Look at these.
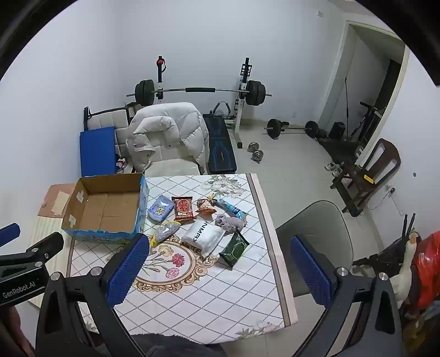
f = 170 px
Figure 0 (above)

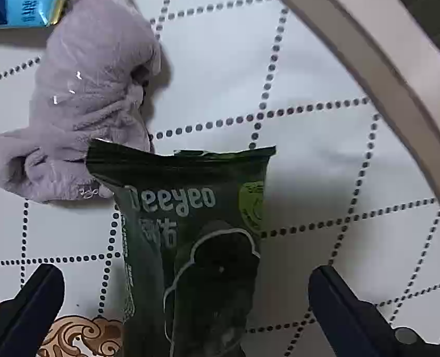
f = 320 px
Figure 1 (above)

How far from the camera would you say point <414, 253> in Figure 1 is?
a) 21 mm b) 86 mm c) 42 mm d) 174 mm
d) 174 mm
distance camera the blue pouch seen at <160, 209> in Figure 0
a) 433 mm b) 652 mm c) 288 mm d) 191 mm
b) 652 mm
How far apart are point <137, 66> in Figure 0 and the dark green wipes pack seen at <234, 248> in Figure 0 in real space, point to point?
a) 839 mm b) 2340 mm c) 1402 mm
b) 2340 mm
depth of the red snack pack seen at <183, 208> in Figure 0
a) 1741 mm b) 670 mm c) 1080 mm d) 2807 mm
b) 670 mm
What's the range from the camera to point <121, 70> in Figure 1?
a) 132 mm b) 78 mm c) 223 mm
a) 132 mm
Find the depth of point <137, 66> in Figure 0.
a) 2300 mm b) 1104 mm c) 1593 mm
c) 1593 mm
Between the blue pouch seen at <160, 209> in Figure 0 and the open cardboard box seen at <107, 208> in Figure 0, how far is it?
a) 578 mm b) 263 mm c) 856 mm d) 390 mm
b) 263 mm
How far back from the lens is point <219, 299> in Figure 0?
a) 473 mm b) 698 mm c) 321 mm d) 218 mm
a) 473 mm
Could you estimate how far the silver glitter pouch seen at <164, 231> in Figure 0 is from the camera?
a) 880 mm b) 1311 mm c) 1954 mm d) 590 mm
d) 590 mm
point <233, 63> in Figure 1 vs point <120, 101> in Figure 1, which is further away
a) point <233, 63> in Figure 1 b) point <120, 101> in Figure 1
a) point <233, 63> in Figure 1
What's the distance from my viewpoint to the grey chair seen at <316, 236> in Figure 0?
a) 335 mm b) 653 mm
b) 653 mm
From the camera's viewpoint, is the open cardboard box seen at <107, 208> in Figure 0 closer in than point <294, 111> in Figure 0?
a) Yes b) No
a) Yes
